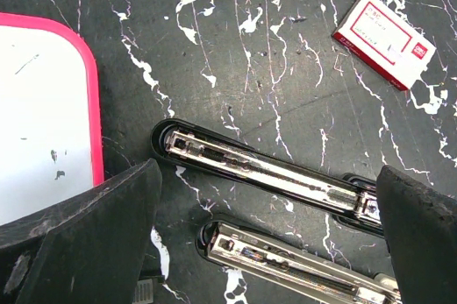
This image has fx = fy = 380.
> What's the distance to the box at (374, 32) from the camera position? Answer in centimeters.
Looks like 27.1 centimeters.
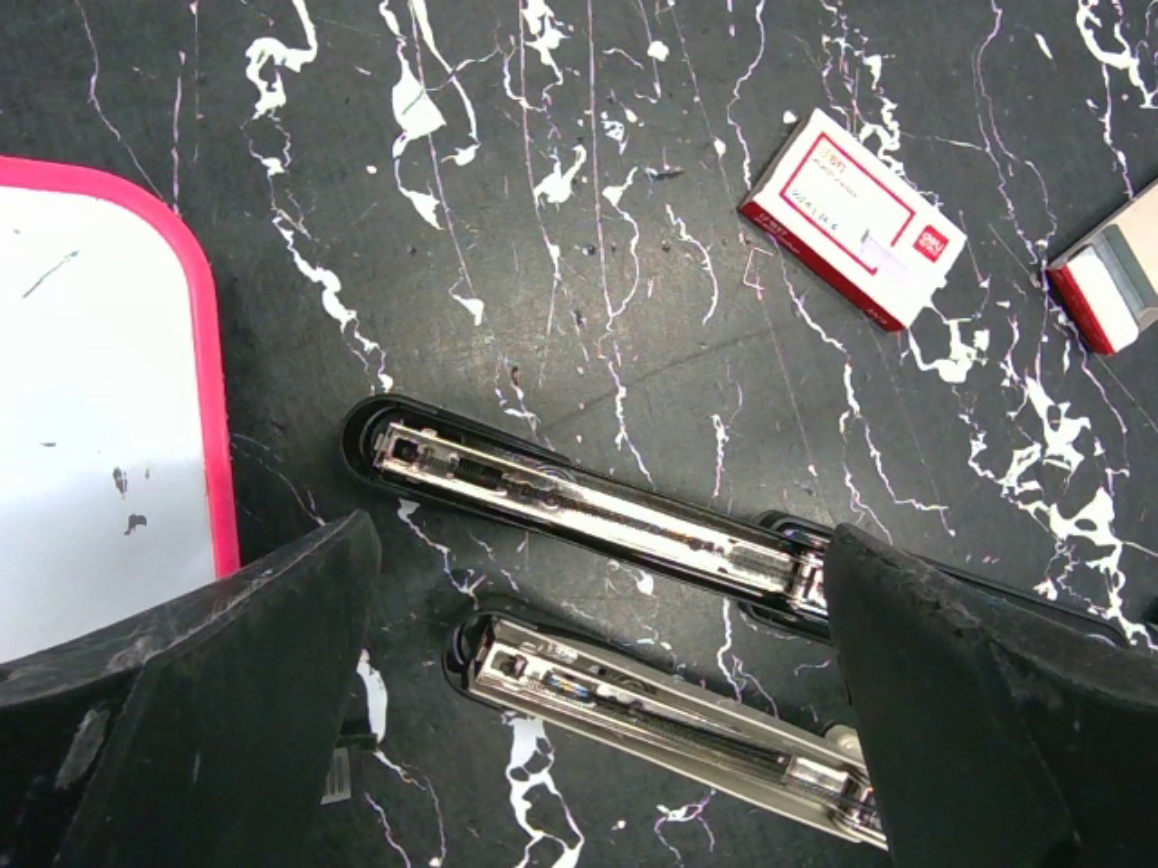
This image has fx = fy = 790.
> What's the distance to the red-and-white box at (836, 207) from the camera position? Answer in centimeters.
Looks like 25.3 centimeters.
